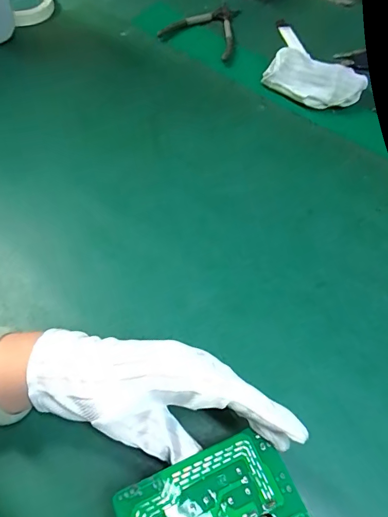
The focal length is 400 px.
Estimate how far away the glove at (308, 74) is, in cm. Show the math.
Edge pixels: (267, 66), (360, 98)
Actual span across the line of sight ≈ 12.9 cm
Span in the image = √((360 - 267)² + (98 - 66)²) = 98 px
Distance from the camera = focal length × actual span / span in the image = 400 × 12.9 / 98 = 52.7 cm
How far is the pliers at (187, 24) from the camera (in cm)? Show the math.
Edge pixels: (158, 31), (231, 58)
Actual span across the line of sight ≈ 11.5 cm
Span in the image = √((231 - 158)² + (58 - 31)²) = 78 px
Distance from the camera = focal length × actual span / span in the image = 400 × 11.5 / 78 = 59.0 cm
